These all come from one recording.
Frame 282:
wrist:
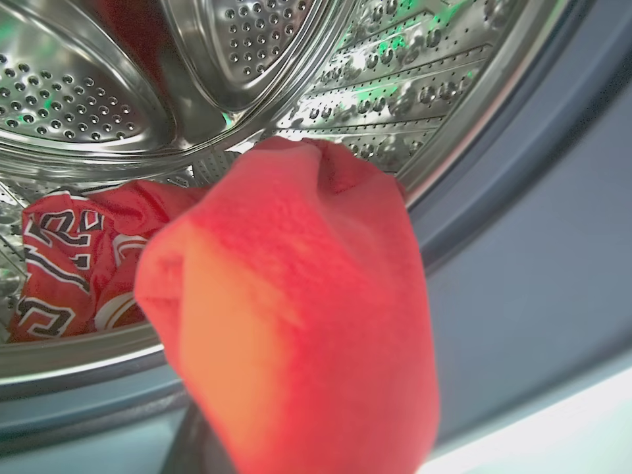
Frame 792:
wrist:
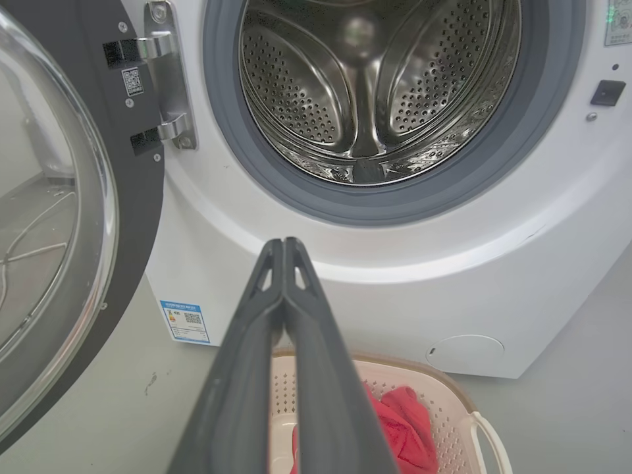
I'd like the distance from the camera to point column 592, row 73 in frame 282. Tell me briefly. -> It's 11.0 cm away.
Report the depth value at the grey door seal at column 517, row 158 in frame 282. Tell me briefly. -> I'd say 13.2 cm.
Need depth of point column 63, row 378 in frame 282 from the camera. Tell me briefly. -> Close to 13.6 cm.
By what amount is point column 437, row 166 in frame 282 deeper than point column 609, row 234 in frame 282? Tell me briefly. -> It's 6.2 cm deeper.
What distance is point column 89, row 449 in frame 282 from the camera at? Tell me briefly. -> Close to 12.4 cm.
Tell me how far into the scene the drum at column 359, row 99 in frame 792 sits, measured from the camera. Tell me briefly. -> Approximately 69.6 cm.
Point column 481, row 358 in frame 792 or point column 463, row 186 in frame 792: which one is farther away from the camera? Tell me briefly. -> I'd go with point column 481, row 358 in frame 792.
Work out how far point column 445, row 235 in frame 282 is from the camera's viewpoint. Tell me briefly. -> The camera is 15.3 cm from point column 445, row 235 in frame 282.
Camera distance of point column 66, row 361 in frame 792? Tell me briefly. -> Roughly 20.6 cm from the viewpoint.
